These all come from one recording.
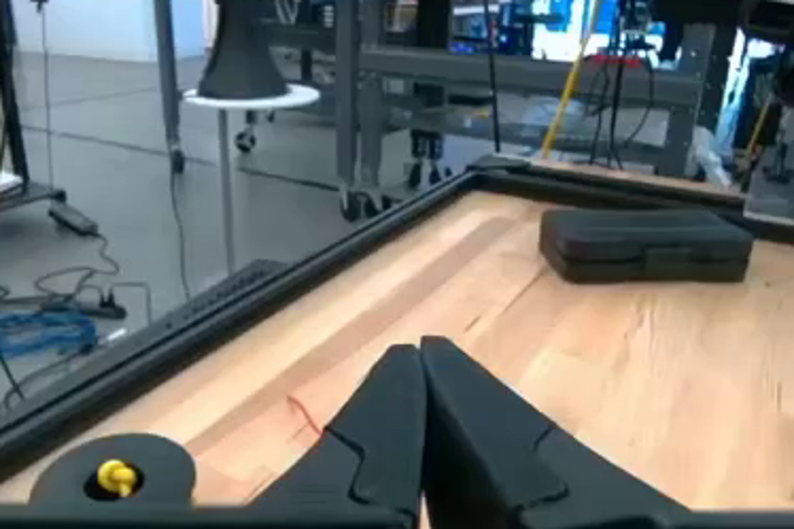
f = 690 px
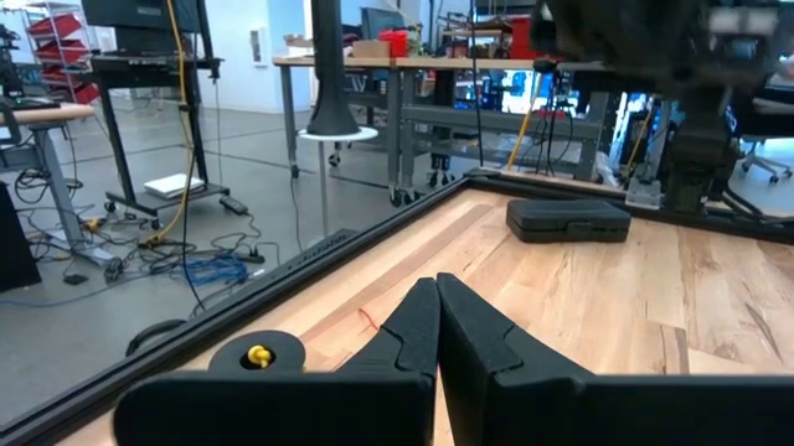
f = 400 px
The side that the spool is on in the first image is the left.
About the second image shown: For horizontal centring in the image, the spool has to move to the right.
